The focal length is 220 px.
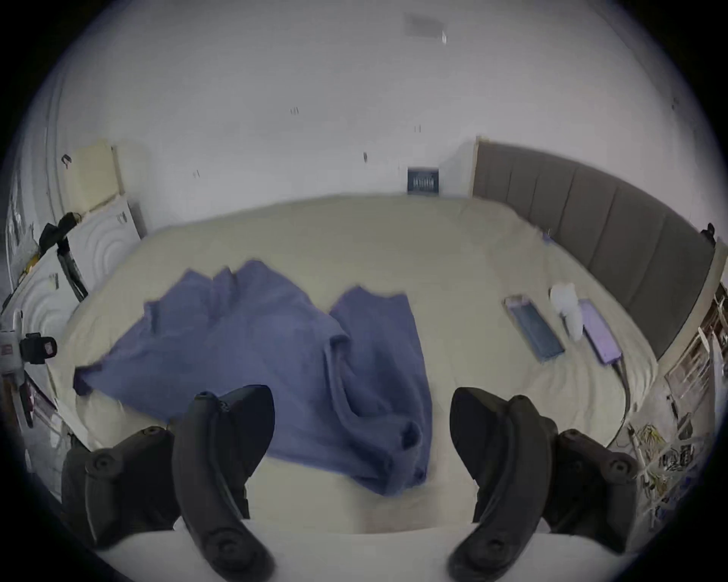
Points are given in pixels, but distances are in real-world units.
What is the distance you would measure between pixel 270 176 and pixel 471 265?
105.0cm

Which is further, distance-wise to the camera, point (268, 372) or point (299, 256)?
point (299, 256)

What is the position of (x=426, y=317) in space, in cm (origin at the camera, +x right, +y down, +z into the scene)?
(10.1, 4.2, 33.7)

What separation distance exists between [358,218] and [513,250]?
48.6cm

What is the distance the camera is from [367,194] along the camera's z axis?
100.7 cm

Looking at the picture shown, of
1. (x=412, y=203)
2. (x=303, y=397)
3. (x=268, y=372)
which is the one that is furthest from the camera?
(x=412, y=203)

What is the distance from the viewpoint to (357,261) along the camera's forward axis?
46.9cm

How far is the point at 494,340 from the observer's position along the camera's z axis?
0.293 m

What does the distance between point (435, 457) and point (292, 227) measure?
68.3 cm

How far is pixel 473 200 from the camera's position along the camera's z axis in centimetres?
84.4

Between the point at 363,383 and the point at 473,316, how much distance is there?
21.5 cm

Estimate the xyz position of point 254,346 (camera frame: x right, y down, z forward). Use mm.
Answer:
(-168, 84, 296)

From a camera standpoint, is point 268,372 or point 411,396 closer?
point 411,396

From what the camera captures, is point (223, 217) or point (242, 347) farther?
point (223, 217)

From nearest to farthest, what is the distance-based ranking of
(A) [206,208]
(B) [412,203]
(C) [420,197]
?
(B) [412,203] < (C) [420,197] < (A) [206,208]

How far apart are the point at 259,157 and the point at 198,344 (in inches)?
40.03

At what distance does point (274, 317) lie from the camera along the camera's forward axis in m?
0.326

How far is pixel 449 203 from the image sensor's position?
80.5 centimetres

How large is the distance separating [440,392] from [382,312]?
14.9cm

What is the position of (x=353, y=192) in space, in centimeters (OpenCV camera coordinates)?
(-5.5, -52.3, 106.3)

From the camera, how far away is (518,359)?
26.1 centimetres

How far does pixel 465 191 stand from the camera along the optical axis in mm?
1080

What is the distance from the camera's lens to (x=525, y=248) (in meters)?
0.474
